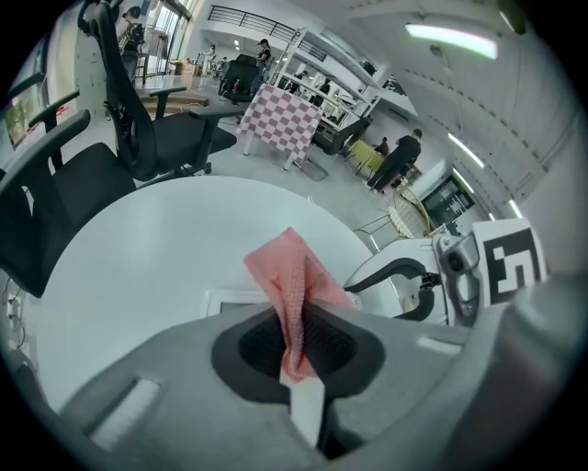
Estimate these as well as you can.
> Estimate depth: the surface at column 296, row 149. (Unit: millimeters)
1335 mm
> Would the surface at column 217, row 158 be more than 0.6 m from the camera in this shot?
Yes
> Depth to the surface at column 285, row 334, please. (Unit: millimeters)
94 mm
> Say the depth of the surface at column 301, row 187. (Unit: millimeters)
1581 mm
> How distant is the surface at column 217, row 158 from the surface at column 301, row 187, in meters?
0.960 m
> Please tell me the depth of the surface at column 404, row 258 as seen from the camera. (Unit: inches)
4.6 in
